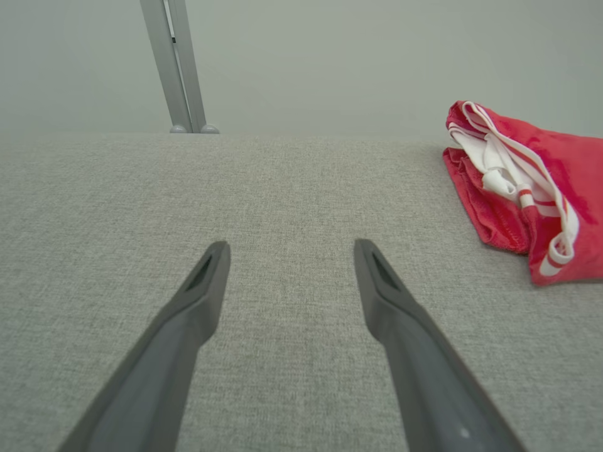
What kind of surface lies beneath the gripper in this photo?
A flat, grey, fabric-like surface
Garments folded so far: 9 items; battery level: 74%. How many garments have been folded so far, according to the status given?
According to the status, 9 items have been folded so far.
Tell me the distance from the viewpoint to pixel [201, 174].
Roughly 9.9 inches.
I want the one farther from the camera, the grey post at pixel [173, 63] or pixel [22, 245].
The grey post at pixel [173, 63].
In this picture, how far from the camera is pixel [0, 102]?
Roughly 23.3 inches.
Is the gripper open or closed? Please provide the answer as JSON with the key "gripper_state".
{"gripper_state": "open"}
which one closer to camera, pixel [125, 376] or pixel [495, 393]?
Pixel [125, 376].
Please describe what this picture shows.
The picture shows two dark gripper fingers over a grey, textured surface, with a crumpled red and white cloth at the right and a grey metal upright against a pale background at the upper left.
